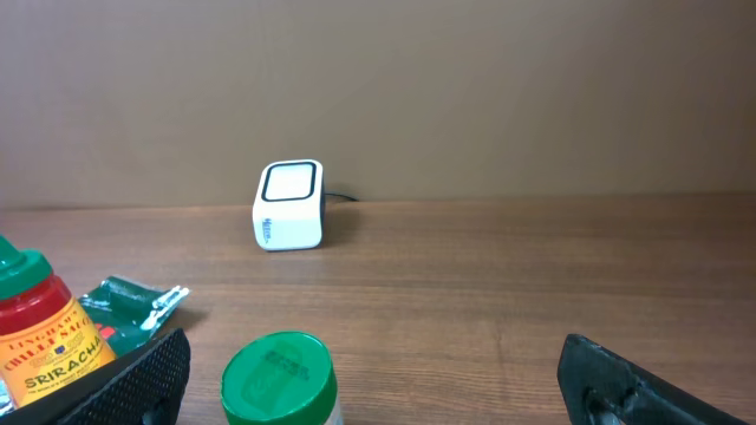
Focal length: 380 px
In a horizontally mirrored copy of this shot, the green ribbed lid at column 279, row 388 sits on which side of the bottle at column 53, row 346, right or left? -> left
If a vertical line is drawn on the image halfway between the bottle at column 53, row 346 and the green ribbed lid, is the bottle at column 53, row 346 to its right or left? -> left
